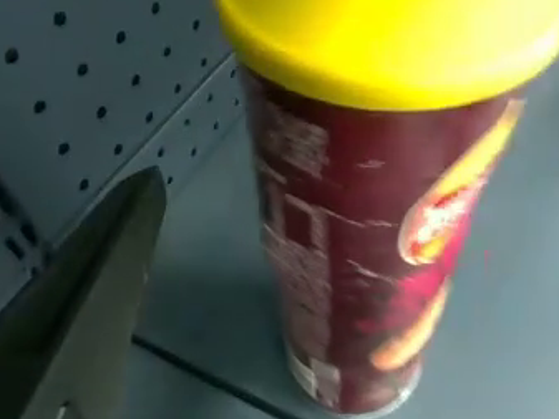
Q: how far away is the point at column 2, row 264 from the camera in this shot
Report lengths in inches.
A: Estimated at 9.8 in.
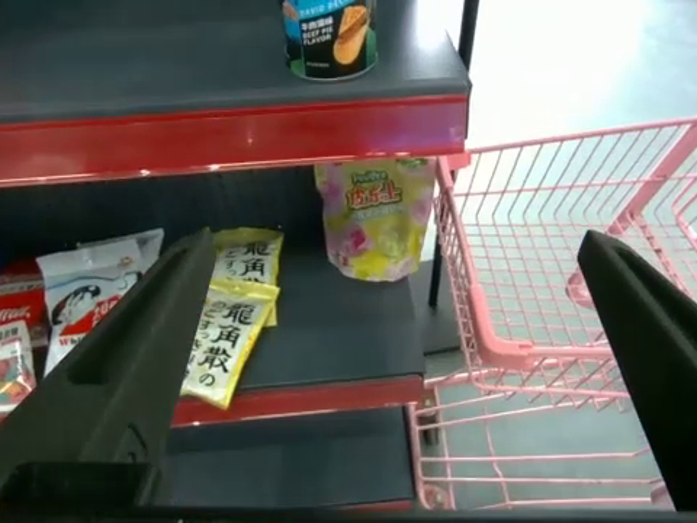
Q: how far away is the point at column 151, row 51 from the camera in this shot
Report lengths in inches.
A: Estimated at 14.6 in.
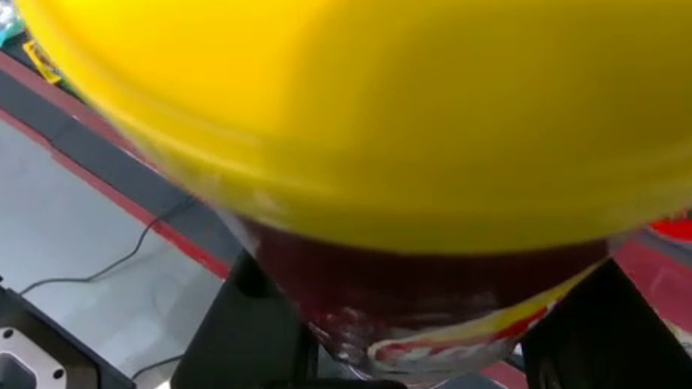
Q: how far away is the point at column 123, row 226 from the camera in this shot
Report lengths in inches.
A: Estimated at 53.0 in.
